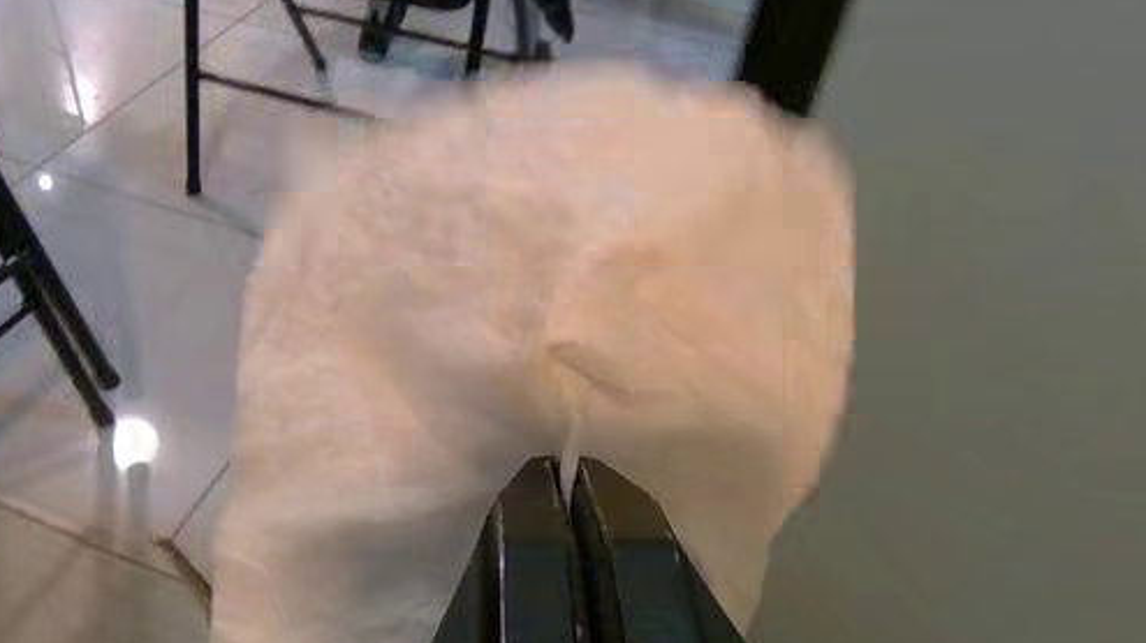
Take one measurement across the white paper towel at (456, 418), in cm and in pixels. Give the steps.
Actual size ≈ 8.0 cm
Edges: (239, 418), (834, 418)
Size in pixels = 834 − 239 = 595 px
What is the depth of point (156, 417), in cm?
107.0
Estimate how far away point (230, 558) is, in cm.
12.3
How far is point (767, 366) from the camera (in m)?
0.12
